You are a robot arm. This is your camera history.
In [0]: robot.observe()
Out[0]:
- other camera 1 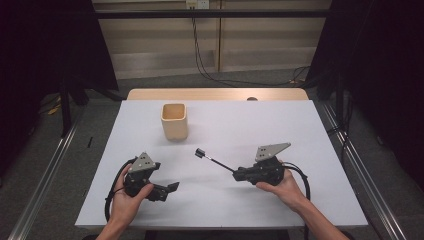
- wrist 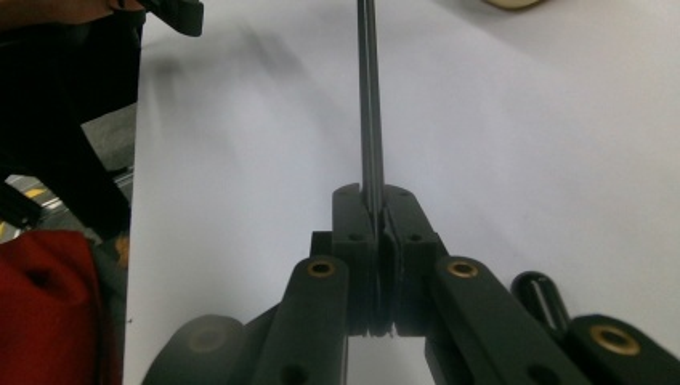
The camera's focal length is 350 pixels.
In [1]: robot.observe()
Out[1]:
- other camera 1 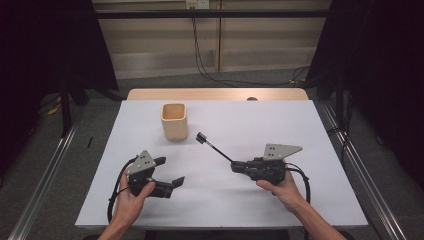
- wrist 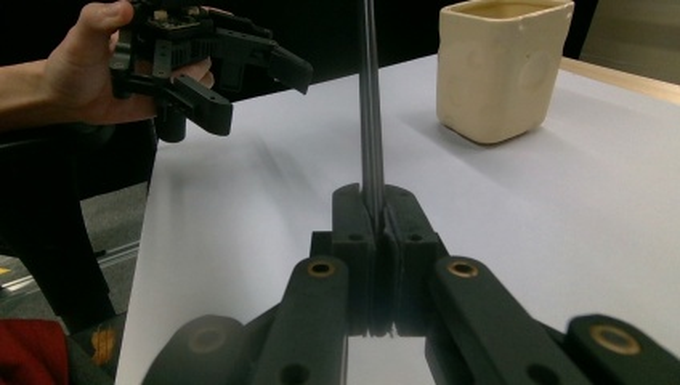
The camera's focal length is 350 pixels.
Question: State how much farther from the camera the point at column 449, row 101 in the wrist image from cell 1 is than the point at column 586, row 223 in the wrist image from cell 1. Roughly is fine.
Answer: 10 centimeters

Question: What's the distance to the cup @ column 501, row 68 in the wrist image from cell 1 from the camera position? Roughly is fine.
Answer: 27 centimeters

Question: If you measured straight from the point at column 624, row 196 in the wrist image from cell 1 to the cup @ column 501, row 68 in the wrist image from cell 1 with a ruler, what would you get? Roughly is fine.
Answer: 13 centimeters

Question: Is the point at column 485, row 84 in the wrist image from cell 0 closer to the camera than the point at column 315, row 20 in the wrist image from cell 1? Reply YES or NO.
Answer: YES

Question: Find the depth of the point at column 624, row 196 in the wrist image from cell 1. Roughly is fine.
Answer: 24 centimeters

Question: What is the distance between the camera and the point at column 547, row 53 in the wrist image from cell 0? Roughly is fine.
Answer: 23 centimeters

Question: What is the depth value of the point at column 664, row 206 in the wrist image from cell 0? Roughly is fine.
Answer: 15 centimeters

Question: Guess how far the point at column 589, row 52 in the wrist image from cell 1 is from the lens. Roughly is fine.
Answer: 141 centimeters

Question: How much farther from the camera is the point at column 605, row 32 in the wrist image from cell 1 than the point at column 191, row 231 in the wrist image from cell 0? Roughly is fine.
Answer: 114 centimeters

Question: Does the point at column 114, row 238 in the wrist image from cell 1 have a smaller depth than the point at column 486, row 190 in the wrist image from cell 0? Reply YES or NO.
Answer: NO

